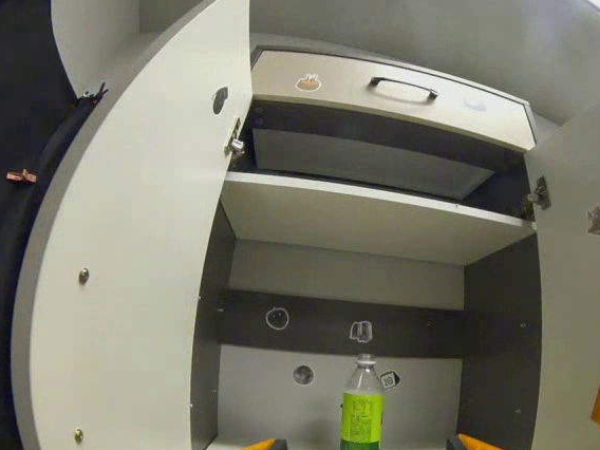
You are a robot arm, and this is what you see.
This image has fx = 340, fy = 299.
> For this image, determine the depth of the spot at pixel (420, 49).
59.6in
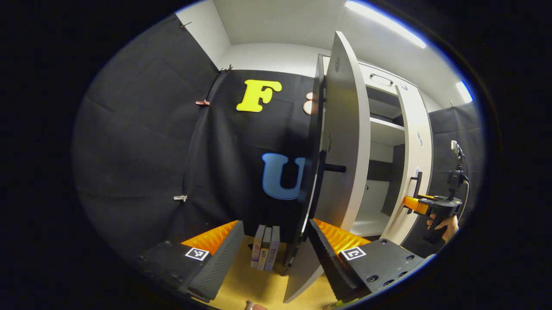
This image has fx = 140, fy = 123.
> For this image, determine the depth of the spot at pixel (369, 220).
19.1in
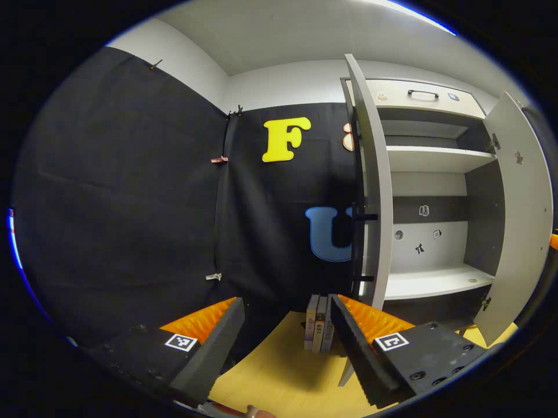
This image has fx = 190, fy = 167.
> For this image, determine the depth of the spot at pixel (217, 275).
35.0in
